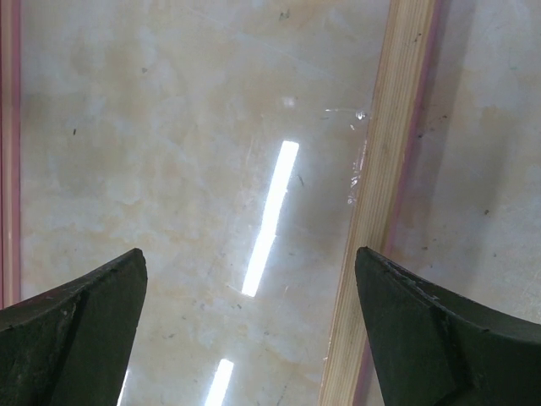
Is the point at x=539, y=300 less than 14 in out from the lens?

yep

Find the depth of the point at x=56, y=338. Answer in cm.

Around 7.9 cm.

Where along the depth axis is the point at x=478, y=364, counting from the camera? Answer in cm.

6.8 cm or so.

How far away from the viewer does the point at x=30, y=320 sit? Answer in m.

About 0.074 m from the camera.

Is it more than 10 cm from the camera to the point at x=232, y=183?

yep

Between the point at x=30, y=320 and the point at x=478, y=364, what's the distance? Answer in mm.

The distance is about 89 mm.

